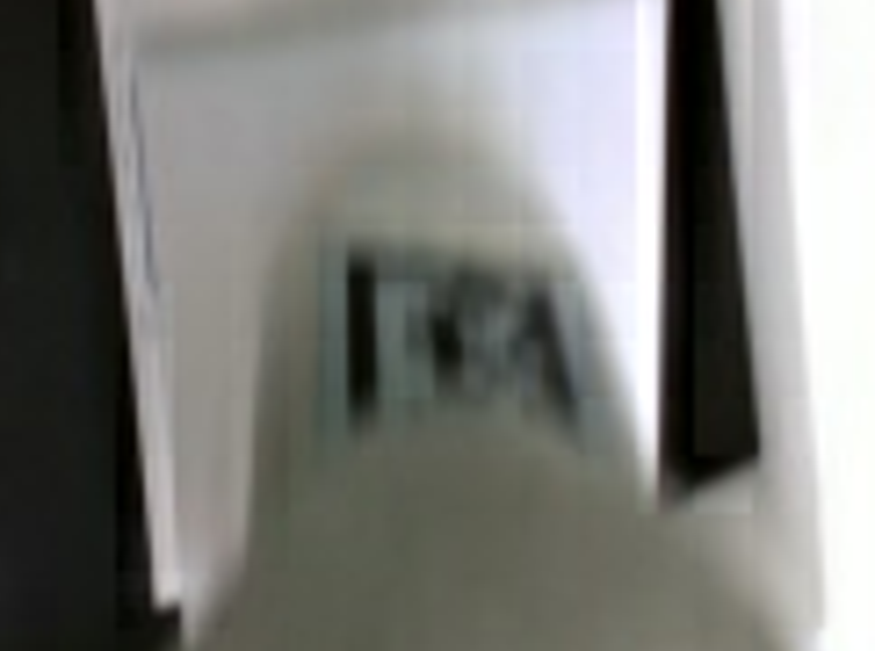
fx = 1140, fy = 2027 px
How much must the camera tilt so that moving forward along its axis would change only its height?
27°.
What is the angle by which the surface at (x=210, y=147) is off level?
8°.
